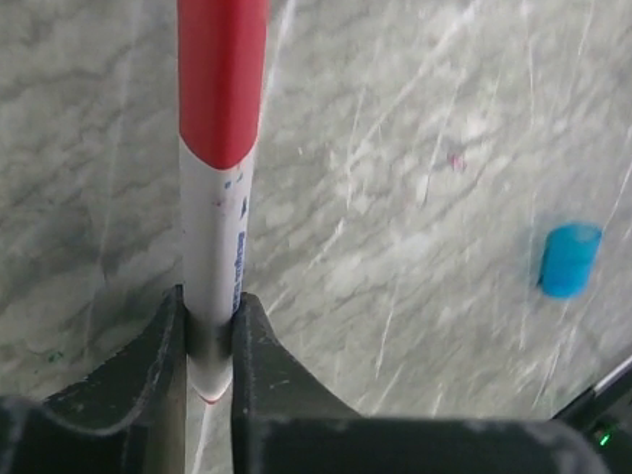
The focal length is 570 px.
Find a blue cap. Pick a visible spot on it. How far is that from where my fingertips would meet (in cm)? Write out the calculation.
Where the fingertips would meet: pixel (218, 305), depth ≈ 14.9 cm
Blue cap: pixel (571, 244), depth ≈ 25.3 cm
Forward = object depth − fingertip depth = 25.3 − 14.9 = 10.4 cm
Right of the fingertips ≈ 15.5 cm
Down from the fingertips ≈ -1.4 cm
Distance = √(forward² + right² + down²) = √(10.4² + 15.5² + (-1.4)²) = 18.7 cm
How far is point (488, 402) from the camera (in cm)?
28.4
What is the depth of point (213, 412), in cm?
17.9
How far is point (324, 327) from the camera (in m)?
0.193
